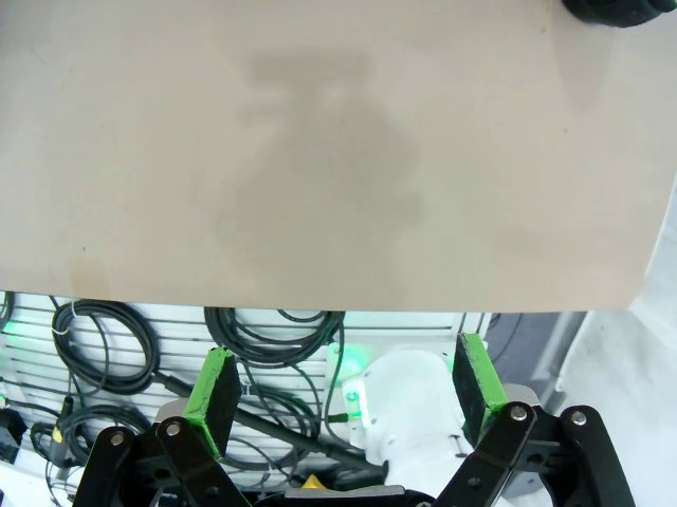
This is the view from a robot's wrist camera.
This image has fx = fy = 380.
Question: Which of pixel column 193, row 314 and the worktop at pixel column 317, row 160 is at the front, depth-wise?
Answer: the worktop at pixel column 317, row 160

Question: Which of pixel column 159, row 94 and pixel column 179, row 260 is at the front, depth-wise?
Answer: pixel column 159, row 94

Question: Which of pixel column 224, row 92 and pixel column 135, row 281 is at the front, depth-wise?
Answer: pixel column 224, row 92

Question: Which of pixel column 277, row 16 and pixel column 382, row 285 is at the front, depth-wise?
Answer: pixel column 277, row 16

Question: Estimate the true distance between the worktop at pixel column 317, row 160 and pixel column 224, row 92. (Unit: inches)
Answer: around 3.3 inches

